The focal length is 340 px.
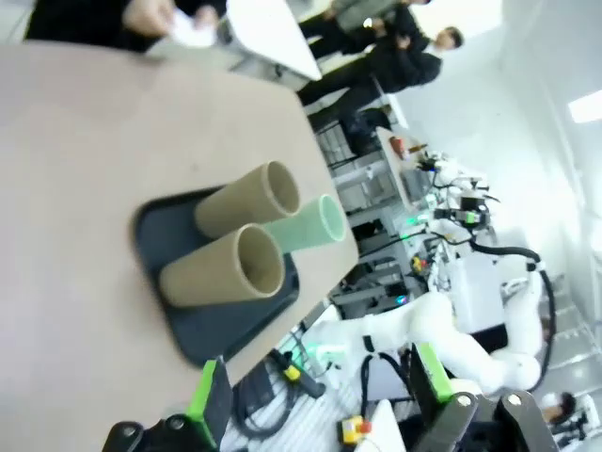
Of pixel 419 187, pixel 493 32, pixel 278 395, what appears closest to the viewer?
pixel 278 395

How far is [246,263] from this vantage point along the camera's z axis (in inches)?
17.54

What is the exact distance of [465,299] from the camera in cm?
217.4

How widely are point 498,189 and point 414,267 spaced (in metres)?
3.198

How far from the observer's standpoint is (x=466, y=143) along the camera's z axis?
14.927 ft

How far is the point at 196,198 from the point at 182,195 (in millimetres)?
41

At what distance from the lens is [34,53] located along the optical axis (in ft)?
1.090

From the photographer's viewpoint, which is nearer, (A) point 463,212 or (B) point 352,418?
(A) point 463,212

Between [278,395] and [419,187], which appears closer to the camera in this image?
[278,395]

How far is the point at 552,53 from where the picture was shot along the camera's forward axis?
2.349 metres

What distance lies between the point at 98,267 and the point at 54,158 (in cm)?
15.2

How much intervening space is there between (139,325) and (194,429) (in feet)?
1.194

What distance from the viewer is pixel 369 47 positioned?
2495 millimetres

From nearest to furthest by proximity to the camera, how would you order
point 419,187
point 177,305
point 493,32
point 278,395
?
point 177,305 → point 278,395 → point 419,187 → point 493,32

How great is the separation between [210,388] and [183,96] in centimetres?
61.4

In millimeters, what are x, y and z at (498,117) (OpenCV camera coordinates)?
(2874, -1663, 4229)

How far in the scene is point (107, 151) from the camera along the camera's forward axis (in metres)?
0.425

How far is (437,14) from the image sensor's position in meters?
3.177

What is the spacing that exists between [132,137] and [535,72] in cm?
421.3

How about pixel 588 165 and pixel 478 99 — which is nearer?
pixel 588 165

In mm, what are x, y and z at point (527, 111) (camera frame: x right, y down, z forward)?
(3114, -1648, 3786)

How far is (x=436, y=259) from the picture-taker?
258.9 centimetres

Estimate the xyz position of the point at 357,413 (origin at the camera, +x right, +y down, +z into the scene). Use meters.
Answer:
(0.203, 0.643, 1.085)
